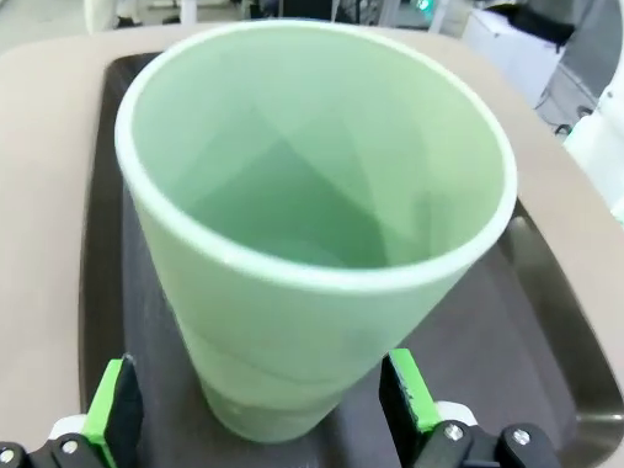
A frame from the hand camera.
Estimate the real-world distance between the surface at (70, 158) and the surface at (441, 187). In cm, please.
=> Somewhere around 27.9 cm.
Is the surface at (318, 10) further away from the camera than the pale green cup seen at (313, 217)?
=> Yes.
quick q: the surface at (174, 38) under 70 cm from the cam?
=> Yes.
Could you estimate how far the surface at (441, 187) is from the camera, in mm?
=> About 123 mm from the camera.
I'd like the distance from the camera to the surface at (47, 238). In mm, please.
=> Approximately 249 mm.
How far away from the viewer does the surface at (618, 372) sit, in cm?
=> Close to 25.7 cm.
